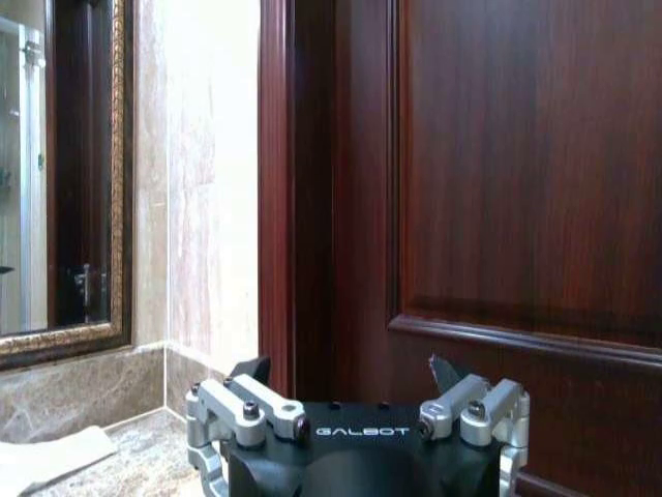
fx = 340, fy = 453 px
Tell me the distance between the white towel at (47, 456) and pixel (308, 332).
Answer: about 0.506 m
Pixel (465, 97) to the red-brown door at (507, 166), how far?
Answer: about 0.099 m
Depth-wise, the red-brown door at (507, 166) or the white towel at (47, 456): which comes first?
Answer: the red-brown door
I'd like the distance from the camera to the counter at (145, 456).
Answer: about 0.634 m
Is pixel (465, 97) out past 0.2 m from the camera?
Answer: yes
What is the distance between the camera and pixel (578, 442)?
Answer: about 0.407 m
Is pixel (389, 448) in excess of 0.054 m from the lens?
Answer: yes
